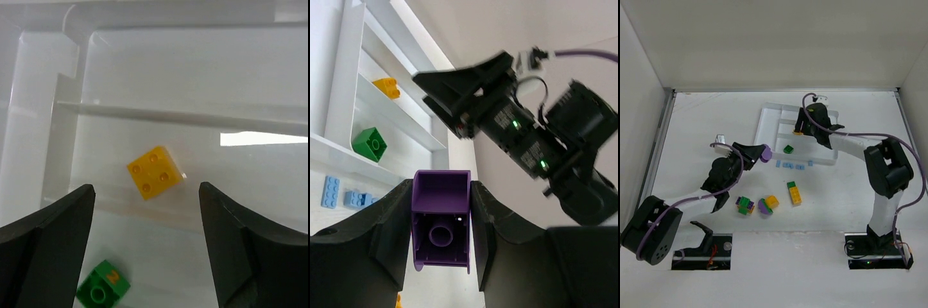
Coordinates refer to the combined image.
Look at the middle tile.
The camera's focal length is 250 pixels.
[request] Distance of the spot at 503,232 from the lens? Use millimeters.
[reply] 73mm
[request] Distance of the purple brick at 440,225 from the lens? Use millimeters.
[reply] 138mm
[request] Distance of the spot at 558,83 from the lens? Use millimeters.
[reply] 824mm
